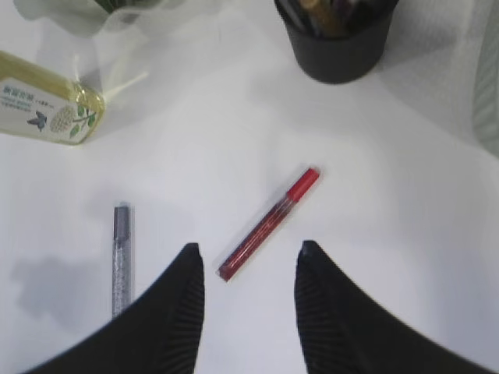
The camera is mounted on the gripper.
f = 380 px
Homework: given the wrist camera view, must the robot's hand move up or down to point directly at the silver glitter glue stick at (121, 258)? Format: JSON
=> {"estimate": "down"}
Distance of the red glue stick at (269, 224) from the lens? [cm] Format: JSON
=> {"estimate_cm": 33.5}
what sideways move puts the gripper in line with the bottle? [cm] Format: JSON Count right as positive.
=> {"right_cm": -16.5}
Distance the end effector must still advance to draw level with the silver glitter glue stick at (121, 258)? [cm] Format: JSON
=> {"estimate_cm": 20.3}
